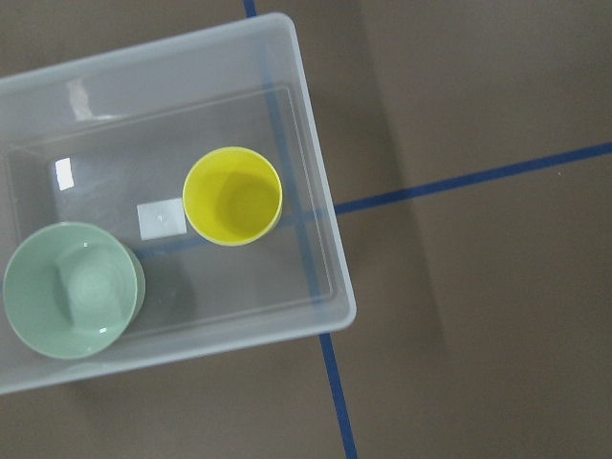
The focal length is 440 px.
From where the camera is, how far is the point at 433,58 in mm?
419

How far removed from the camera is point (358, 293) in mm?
408

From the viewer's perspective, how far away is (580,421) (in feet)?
1.275

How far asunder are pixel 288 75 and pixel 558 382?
368 millimetres

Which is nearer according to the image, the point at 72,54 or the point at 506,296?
the point at 506,296

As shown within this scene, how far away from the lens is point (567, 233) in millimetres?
401

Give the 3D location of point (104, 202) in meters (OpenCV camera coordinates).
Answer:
(-0.194, -0.029, 0.428)

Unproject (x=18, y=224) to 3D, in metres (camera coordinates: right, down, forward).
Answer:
(-0.280, -0.008, 0.432)

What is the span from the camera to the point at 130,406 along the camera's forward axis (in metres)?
0.413

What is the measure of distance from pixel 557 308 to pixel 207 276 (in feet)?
1.045

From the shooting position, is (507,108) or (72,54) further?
(72,54)

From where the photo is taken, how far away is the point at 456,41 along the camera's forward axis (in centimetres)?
41.9

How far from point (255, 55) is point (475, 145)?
0.701 feet

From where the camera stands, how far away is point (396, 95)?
419 millimetres

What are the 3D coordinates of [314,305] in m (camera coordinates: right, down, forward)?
(0.007, 0.068, 0.409)

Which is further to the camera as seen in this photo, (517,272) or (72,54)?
(72,54)

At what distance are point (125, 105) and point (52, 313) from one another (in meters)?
0.205

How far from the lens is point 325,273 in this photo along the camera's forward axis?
41.0cm

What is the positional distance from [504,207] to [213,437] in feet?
1.111

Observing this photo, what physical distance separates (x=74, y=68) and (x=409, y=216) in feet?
0.993

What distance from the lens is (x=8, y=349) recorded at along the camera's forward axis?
40.6 centimetres
